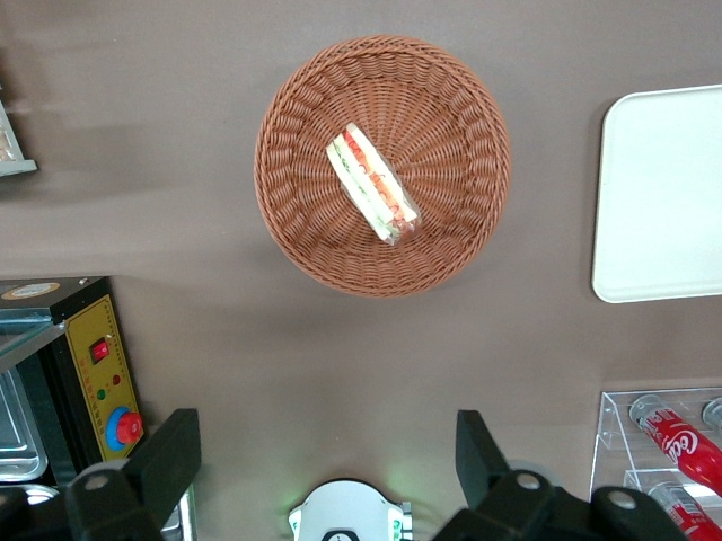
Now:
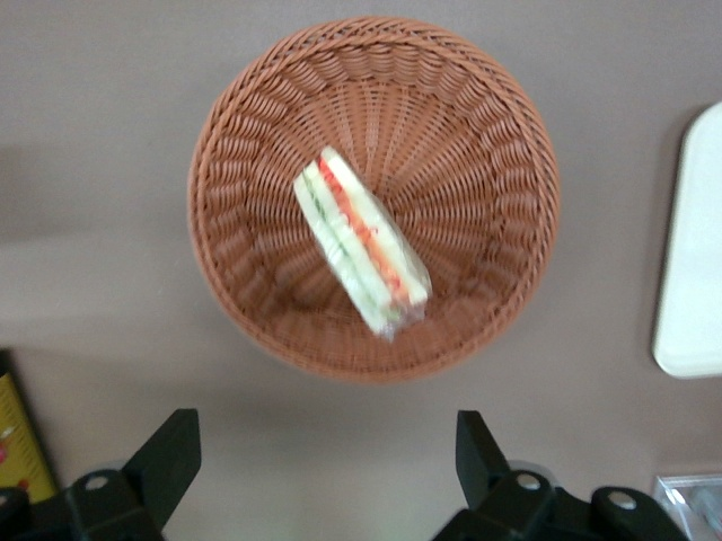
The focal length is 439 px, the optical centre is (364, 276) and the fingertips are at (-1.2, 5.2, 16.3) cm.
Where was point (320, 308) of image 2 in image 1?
[342, 244]
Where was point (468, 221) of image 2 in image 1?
[450, 179]
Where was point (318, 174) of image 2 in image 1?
[344, 141]
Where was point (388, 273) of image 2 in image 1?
[391, 202]
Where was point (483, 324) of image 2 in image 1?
[459, 252]
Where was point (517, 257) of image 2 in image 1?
[483, 203]
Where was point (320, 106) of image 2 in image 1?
[346, 96]
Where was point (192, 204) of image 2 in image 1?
[257, 160]
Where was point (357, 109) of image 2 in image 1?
[371, 98]
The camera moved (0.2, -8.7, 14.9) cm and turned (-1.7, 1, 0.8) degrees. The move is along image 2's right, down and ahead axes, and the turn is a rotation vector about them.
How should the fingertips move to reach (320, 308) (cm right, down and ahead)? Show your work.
In image 1: (342, 244)
Lens distortion: small
Without the rotation = (342, 244) rotated by (1.7, -1, -0.8) degrees = (334, 231)
Shift in y = 231 - 308 = -77 px
Pixels from centre = 231 - 276 = -45 px
Depth = (focal length × move down - pixels from centre × move ahead) / shift = (439 × (-8.7) - (-45) × 14.9) / (-77) = (-3819.3 - (-670.5)) / (-77) = -3148.8 / (-77) = 40.9 cm
Right of the camera = (x - centre x) × depth / focal length = (320 - 364) × 40.9 / 439 = -4.1 cm
Down from the camera = (y - centre y) × depth / focal length = (308 - 276) × 40.9 / 439 = 3.0 cm
From the fingertips = (right, down, depth) - fingertips = (-4.1, 3.0, 40.9) - (-1.2, 5.2, 16.3) = (-2.9, -2.2, 24.6) cm
Is that point where the fingertips would close? no
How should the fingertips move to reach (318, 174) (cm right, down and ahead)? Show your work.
In image 1: (344, 141)
Lens distortion: small
Without the rotation = (344, 141) rotated by (1.7, -1, -0.8) degrees = (334, 127)
Shift in y = 127 - 174 = -47 px
Pixels from centre = 127 - 276 = -149 px
Depth = (focal length × move down - pixels from centre × move ahead) / shift = (439 × (-8.7) - (-149) × 14.9) / (-47) = (-3819.3 - (-2220.1)) / (-47) = -1599.2 / (-47) = 34.0 cm
Right of the camera = (x - centre x) × depth / focal length = (318 - 364) × 34.0 / 439 = -3.6 cm
Down from the camera = (y - centre y) × depth / focal length = (174 - 276) × 34.0 / 439 = -7.9 cm
From the fingertips = (right, down, depth) - fingertips = (-3.6, -7.9, 34.0) - (-1.2, 5.2, 16.3) = (-2.4, -13.1, 17.7) cm
Is that point where the fingertips would close? no
